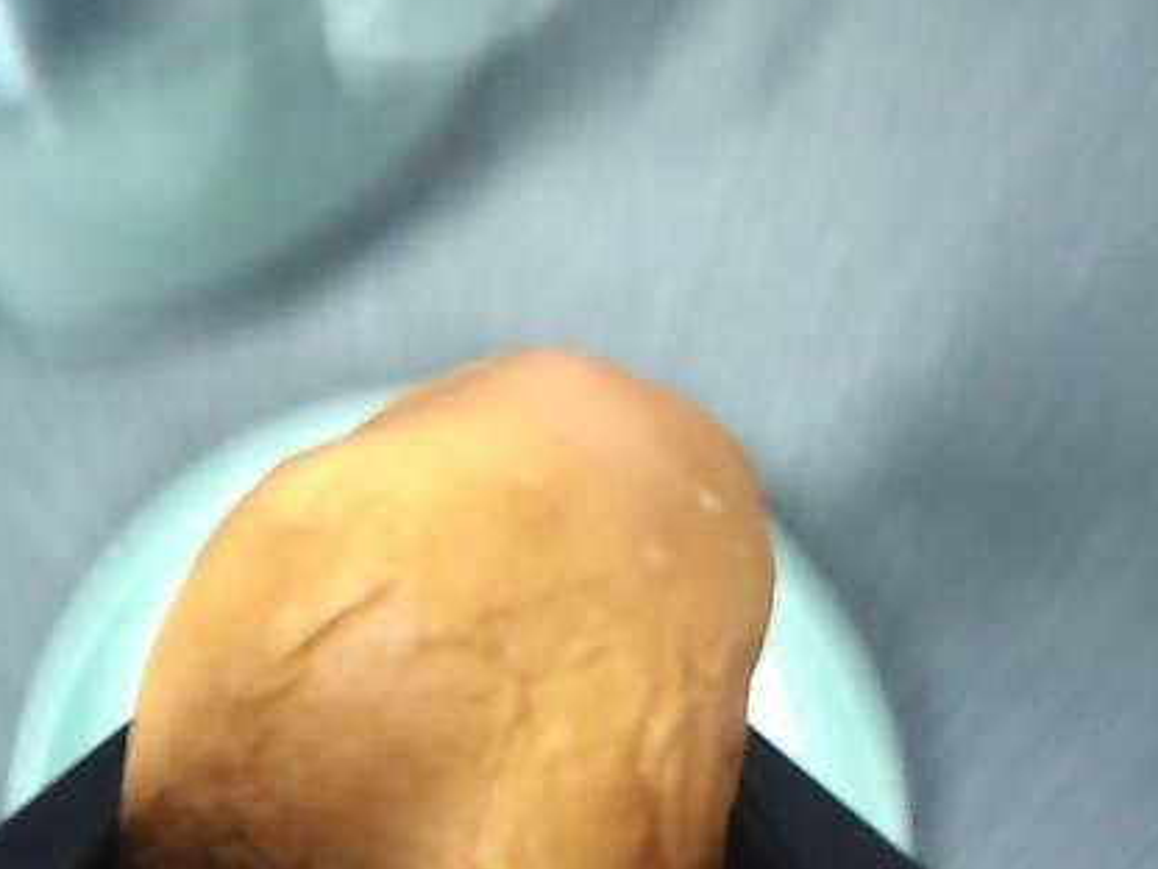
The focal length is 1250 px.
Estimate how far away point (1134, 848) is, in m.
0.302
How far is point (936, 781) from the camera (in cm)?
30.9
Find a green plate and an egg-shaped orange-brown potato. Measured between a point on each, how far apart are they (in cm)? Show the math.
Green plate: pixel (817, 694), depth ≈ 29.5 cm
Egg-shaped orange-brown potato: pixel (438, 731), depth ≈ 8.7 cm
Gap across the image ≈ 10.2 cm
Depth gap = 29.5 − 8.7 = 20.8 cm
Straight-line distance = √(gap across the image² + depth gap²) = √(10.2² + 20.8²) = 23.2 cm
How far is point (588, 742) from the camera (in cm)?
8.9
